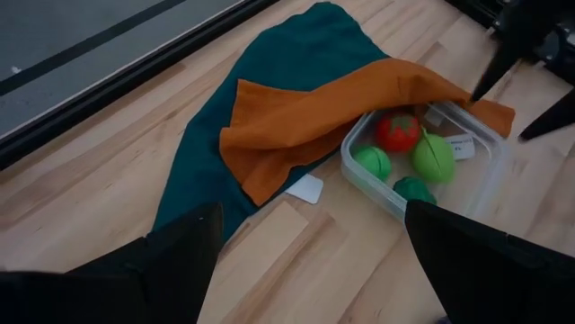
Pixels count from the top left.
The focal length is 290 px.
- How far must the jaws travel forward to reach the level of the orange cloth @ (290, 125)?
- I'd say 10.2 inches.
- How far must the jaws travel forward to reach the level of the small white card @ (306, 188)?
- I'd say 9.6 inches.
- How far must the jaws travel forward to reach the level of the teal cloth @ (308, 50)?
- I'd say 15.8 inches.
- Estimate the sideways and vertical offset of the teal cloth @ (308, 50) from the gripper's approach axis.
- The sideways and vertical offset from the gripper's axis to the teal cloth @ (308, 50) is 0.7 inches right and 2.7 inches up.
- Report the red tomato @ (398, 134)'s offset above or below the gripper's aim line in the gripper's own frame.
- The TCP, moving up or down in the gripper frame to center on the red tomato @ (398, 134), needs to go 1.4 inches down.
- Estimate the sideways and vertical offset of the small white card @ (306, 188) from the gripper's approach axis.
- It's 0.4 inches right and 3.9 inches down in the gripper's frame.
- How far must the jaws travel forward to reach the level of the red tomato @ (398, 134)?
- I'd say 10.6 inches.
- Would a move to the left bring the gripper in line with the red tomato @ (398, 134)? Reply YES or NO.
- NO
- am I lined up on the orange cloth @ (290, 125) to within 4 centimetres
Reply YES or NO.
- YES
